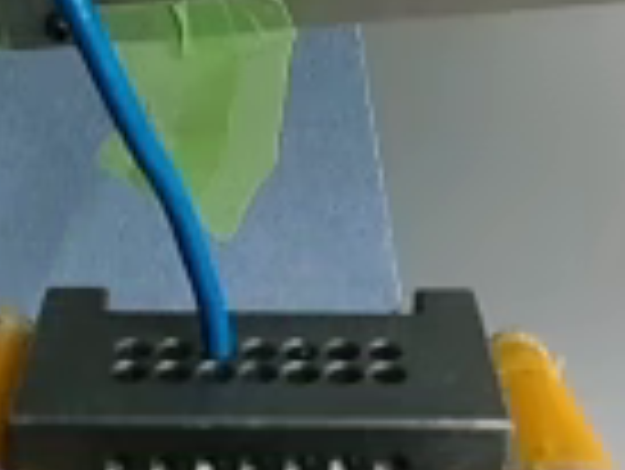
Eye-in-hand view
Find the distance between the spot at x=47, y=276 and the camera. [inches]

About 27.2 in.

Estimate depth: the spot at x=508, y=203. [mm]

About 689 mm.

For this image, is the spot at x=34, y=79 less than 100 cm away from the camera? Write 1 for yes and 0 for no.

1

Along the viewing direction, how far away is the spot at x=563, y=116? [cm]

The camera is 66.6 cm from the spot at x=563, y=116.

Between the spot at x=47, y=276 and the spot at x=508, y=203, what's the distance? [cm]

Roughly 23.5 cm.

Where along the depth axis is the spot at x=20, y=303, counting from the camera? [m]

Estimated at 0.697 m.

